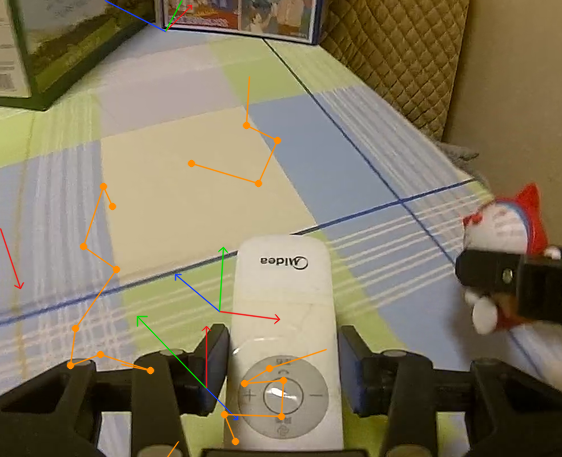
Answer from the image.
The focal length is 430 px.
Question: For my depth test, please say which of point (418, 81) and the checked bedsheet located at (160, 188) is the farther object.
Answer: Point (418, 81).

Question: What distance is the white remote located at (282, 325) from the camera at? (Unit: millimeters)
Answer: Approx. 153 mm.

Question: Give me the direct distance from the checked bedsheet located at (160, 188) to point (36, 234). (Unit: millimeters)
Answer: Approx. 105 mm.

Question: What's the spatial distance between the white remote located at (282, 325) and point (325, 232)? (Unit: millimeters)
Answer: Approx. 158 mm.

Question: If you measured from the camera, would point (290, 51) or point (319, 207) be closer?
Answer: Point (319, 207).

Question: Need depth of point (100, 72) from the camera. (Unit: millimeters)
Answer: Approx. 459 mm.

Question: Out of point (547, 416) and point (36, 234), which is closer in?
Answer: Point (547, 416).

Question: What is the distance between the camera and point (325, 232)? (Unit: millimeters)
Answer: Approx. 305 mm.

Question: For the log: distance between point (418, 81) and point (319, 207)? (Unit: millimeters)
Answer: Approx. 575 mm.

